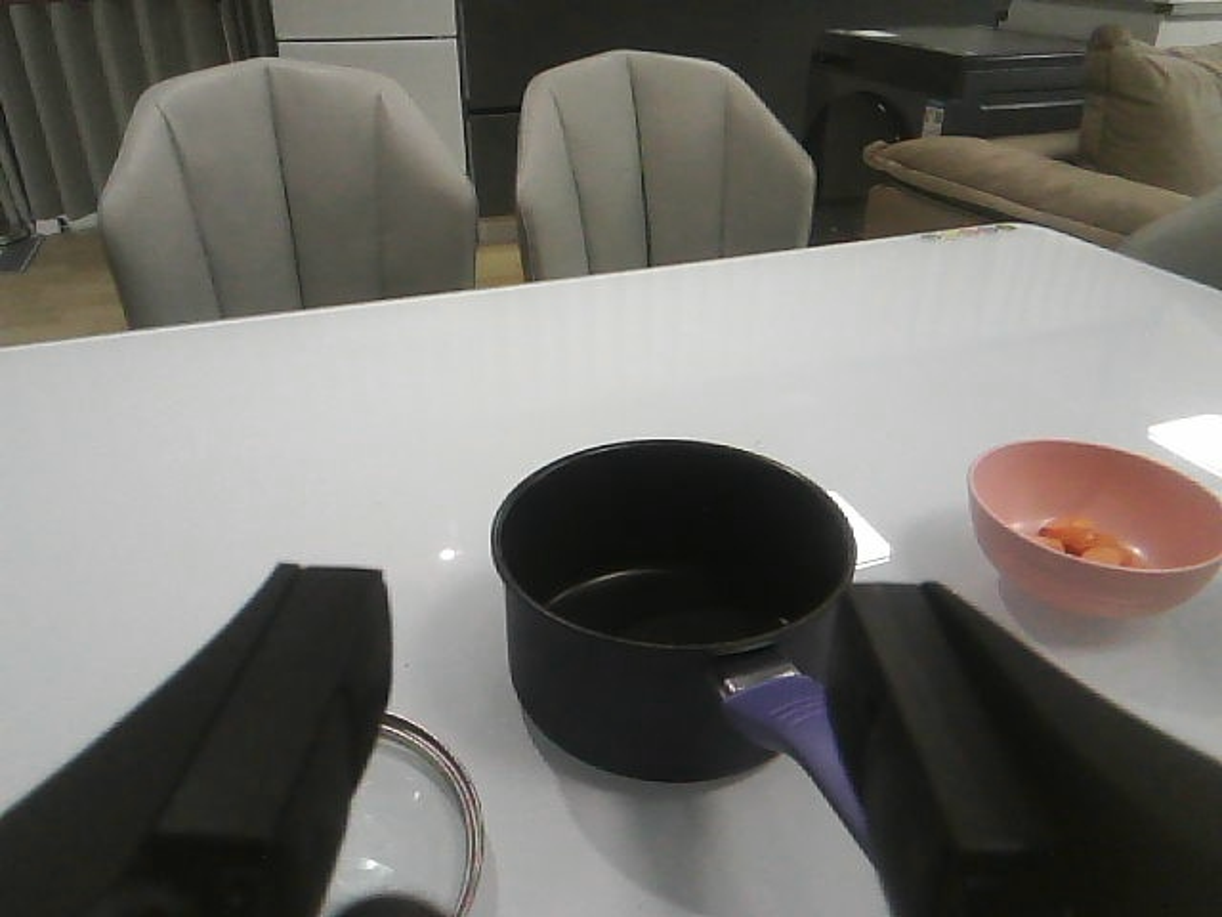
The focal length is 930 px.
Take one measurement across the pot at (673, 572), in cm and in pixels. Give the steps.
Actual span ≈ 17.2 cm
Edge pixels: (669, 441), (683, 781)
Span in the image = √((683 − 669)² + (781 − 441)²) = 340 px
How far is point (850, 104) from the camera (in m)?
2.306
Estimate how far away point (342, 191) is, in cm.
133.8
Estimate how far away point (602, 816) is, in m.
0.405
